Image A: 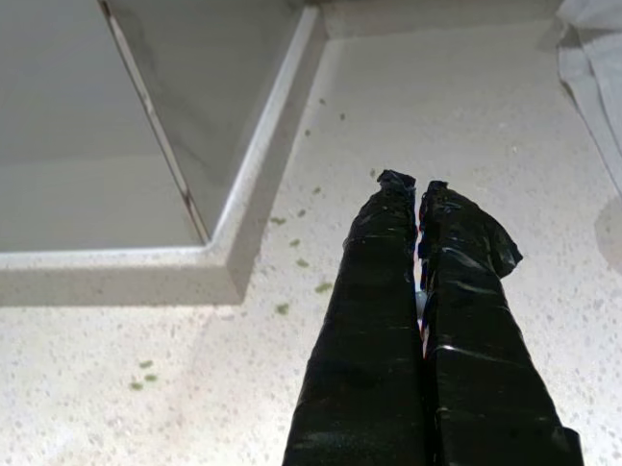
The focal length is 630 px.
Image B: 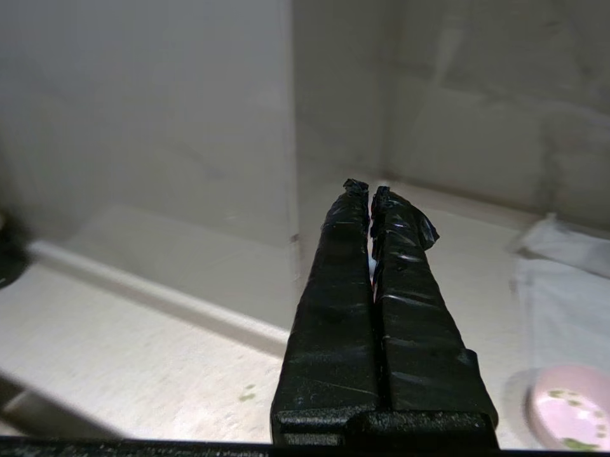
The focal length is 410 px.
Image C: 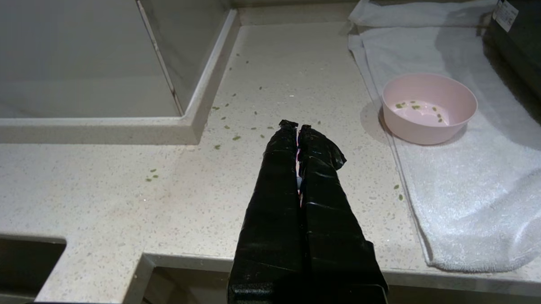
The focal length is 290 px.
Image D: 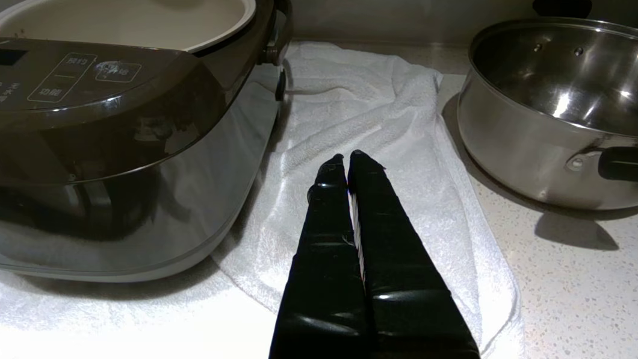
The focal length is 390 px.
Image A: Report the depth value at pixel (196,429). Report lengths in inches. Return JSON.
{"result_in": 14.9}
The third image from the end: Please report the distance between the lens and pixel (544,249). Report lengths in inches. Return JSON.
{"result_in": 26.2}
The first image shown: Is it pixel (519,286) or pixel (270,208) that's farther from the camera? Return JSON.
{"result": "pixel (270,208)"}
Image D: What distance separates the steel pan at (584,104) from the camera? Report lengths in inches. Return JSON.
{"result_in": 18.2}
